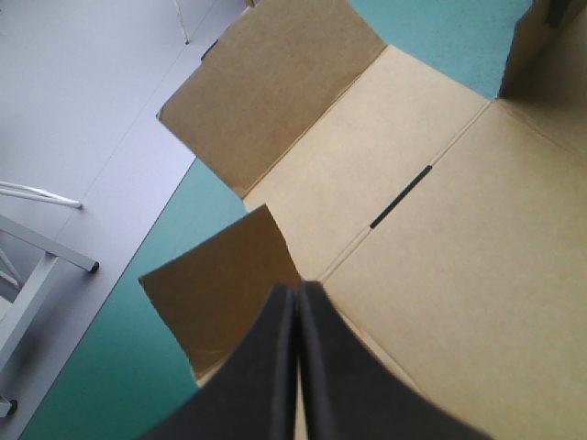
Prompt: If I drew a straight line from the surface at (18, 324) to the surface at (182, 66), how long would it be (m)? Leave out the unit.
Response: 1.405

Prompt: Which is further into the scene, the surface at (352, 365) or the surface at (337, 260)?
Response: surface at (337, 260)

Prompt: Looking at this photo, is the surface at (182, 66) farther from the camera than the surface at (268, 338)? Write 1 for yes and 0 for no.
Response: 1

Prompt: Estimate how far from the lens the surface at (18, 324) is. I need it in m. Leave out the unit.
Response: 1.608

Prompt: The surface at (282, 357) or the surface at (154, 53), farther from camera?
Response: surface at (154, 53)

Prompt: Can you estimate how far the surface at (154, 53) is from the surface at (268, 338) (m)? Leave out the unit.
Response: 2.710

